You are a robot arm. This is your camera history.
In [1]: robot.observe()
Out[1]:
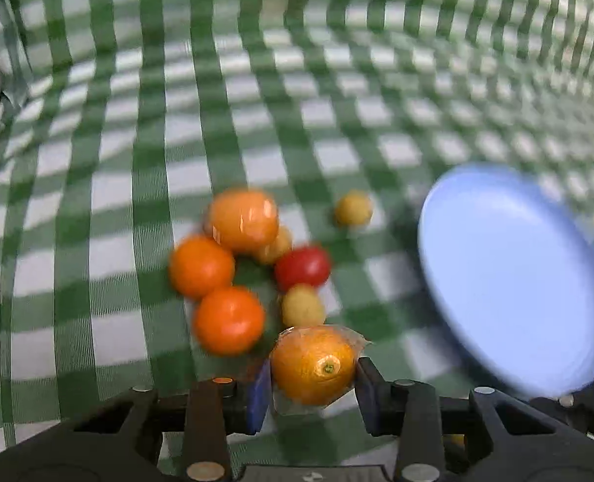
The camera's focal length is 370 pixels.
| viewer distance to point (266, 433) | 17.6 centimeters |
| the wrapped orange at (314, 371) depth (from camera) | 13.6 centimeters |
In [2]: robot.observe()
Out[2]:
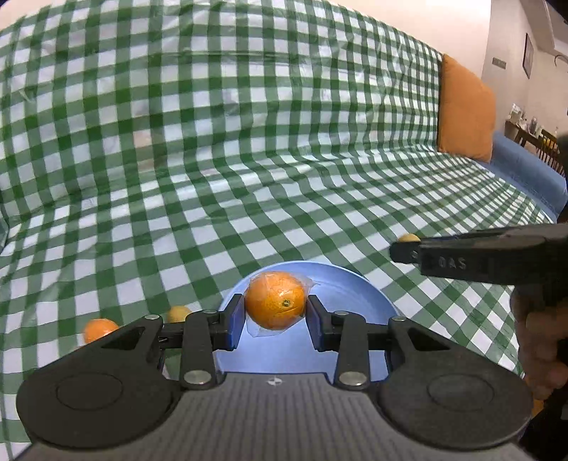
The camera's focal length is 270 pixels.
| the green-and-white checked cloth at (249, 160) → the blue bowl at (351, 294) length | 38.6 centimeters |
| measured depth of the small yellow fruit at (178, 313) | 26.2 centimeters |
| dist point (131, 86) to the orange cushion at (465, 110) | 120.6 centimeters |
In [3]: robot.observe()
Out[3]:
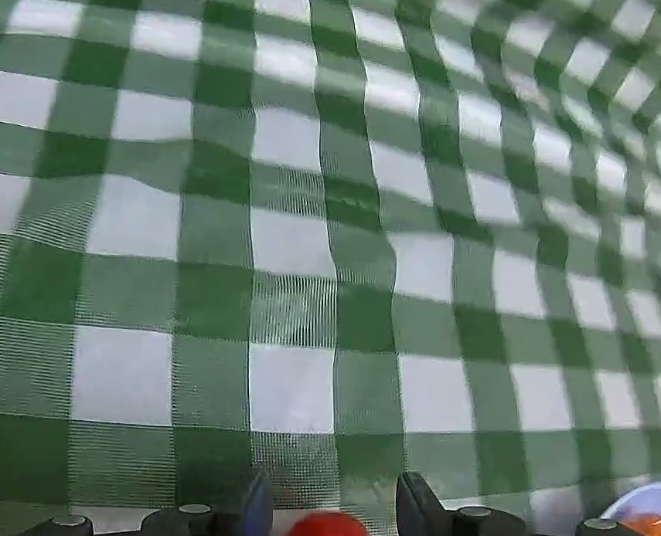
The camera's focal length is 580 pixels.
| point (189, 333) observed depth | 19.5 centimeters |
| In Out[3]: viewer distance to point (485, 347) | 25.4 centimeters |
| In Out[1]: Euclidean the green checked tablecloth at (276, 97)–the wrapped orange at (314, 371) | 29.0 centimeters |
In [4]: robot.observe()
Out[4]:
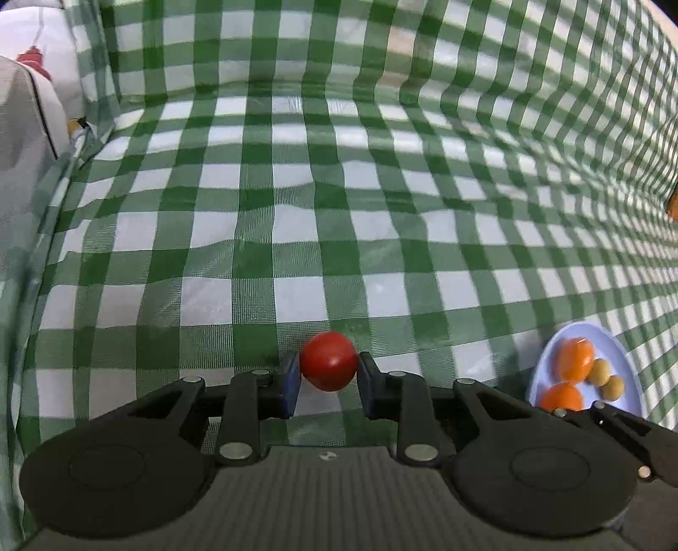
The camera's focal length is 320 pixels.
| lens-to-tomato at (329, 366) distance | 14.3 centimeters |
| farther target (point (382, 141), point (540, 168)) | point (540, 168) |
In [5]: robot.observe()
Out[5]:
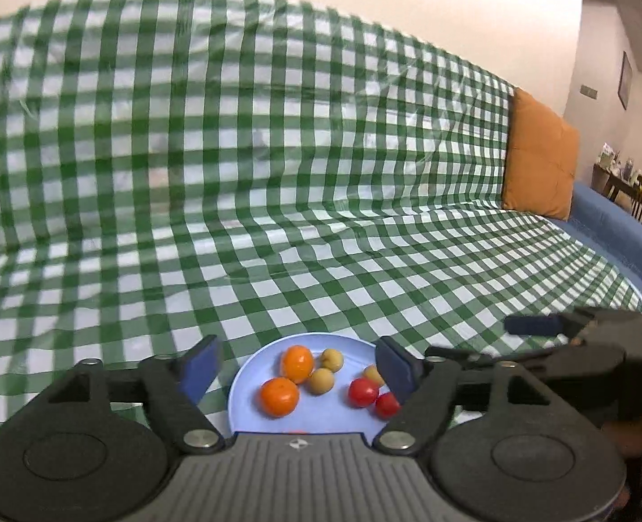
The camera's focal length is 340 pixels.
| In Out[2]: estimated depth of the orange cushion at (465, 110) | 82.8 centimeters |
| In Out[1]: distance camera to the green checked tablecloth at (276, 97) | 34.8 centimeters |
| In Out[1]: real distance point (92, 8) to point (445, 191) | 44.8 centimeters |
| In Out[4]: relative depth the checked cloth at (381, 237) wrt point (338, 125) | -6.2 centimeters |
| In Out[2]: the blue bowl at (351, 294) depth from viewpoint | 31.3 centimeters |
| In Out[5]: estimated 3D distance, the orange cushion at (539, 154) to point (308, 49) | 92.6 centimeters |
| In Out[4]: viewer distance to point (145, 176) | 23.2 centimeters |
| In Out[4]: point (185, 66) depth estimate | 25.9 centimeters |
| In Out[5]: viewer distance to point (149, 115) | 44.3 centimeters |
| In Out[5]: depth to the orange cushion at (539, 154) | 98.1 centimeters |
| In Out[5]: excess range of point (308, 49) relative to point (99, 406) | 49.2 centimeters |
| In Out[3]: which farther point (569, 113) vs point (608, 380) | point (569, 113) |
